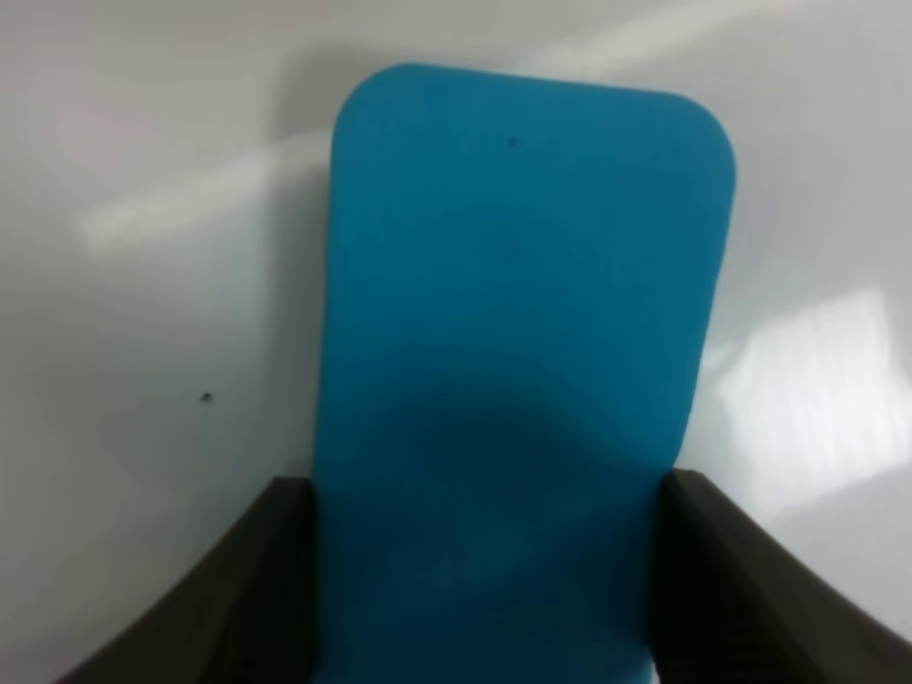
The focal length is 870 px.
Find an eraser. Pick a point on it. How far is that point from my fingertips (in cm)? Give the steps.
Where the fingertips would meet: at (477, 559), depth ≈ 12.0 cm
Eraser: at (520, 358), depth ≈ 10.7 cm
Ahead = object depth - fingertip depth = 10.7 - 12.0 = -1.3 cm
Right of the fingertips ≈ 0.5 cm
Down from the fingertips ≈ -2.8 cm
Total distance = √(ahead² + right² + down²) = √((-1.3)² + 0.5² + (-2.8)²) = 3.1 cm
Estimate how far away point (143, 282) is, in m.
0.117
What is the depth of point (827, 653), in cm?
7.7
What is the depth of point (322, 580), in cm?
11.2
